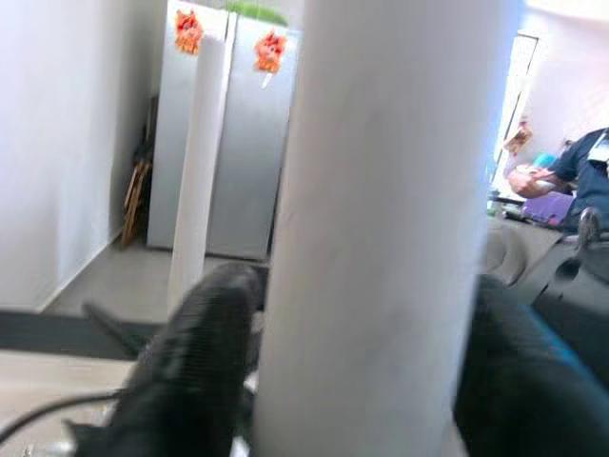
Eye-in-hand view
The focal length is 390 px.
Checking: how far is pixel (x=314, y=87) from my camera right now?
Answer:
About 6.0cm.
What is the depth value of pixel (x=441, y=382)?
Answer:
About 6.3cm.
Estimate the true distance between the leg near (x=381, y=237) and pixel (x=278, y=329). Not visible? Then just say "skip".
Answer:
About 2.4cm.
